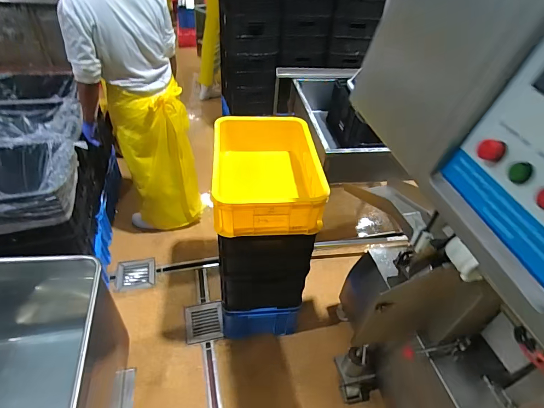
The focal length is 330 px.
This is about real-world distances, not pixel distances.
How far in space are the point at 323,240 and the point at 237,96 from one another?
47.68 inches

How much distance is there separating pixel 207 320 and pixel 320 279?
2.295 ft

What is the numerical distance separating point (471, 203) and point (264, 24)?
2.05m

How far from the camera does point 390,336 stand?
3.946ft

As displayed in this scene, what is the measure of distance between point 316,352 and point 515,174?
4.604ft

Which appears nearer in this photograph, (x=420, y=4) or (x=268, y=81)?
(x=420, y=4)

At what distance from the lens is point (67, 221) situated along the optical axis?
4.231 feet

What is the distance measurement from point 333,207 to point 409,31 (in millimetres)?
1665

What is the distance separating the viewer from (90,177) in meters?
1.65

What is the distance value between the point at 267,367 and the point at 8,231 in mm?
1195

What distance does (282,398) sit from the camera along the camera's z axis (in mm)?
1367

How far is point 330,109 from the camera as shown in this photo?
1988 millimetres

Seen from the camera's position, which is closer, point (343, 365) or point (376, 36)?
point (376, 36)

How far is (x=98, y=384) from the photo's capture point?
1.10 meters

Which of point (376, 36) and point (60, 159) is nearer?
point (376, 36)

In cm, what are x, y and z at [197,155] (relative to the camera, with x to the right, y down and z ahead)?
(-54.6, -35.4, 244.3)

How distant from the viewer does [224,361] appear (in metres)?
1.53

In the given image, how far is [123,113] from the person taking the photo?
1.43m

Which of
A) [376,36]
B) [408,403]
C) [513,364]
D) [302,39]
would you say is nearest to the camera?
[376,36]

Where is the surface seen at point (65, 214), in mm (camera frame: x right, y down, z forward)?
(-792, 41, 1280)

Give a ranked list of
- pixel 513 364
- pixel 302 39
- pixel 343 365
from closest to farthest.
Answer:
1. pixel 513 364
2. pixel 343 365
3. pixel 302 39

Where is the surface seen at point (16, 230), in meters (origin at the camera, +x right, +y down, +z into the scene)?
(-1.023, 0.106, 1.337)

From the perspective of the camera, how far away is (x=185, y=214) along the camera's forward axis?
195.5 centimetres
